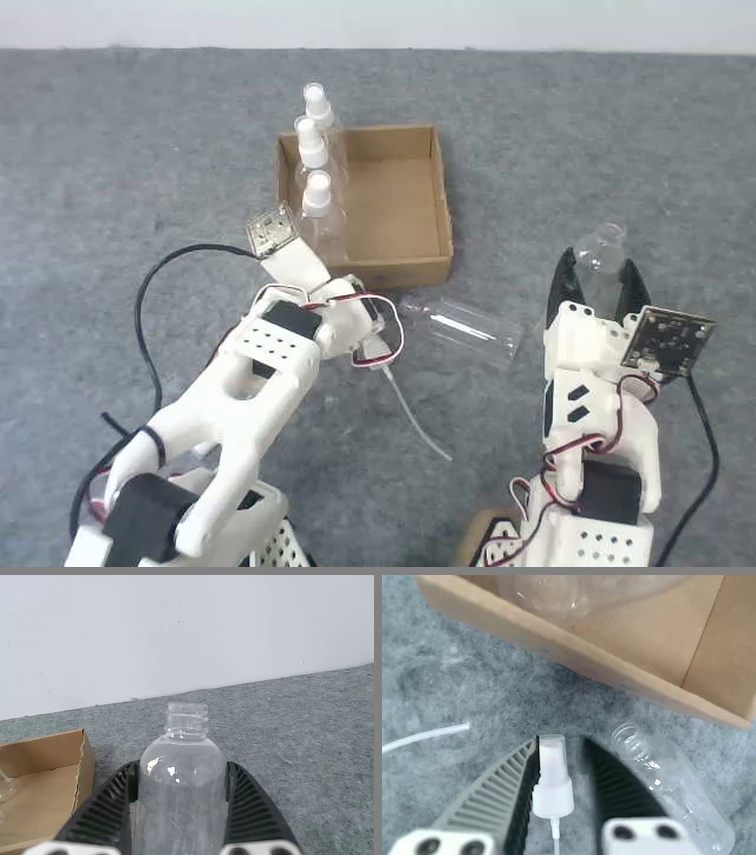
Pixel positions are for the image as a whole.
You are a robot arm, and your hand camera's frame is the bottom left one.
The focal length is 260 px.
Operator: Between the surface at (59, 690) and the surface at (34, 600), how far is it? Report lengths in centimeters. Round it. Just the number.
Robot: 15
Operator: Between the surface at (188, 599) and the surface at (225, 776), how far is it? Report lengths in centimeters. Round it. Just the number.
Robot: 35
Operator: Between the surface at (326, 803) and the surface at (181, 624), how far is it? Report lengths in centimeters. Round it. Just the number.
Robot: 32
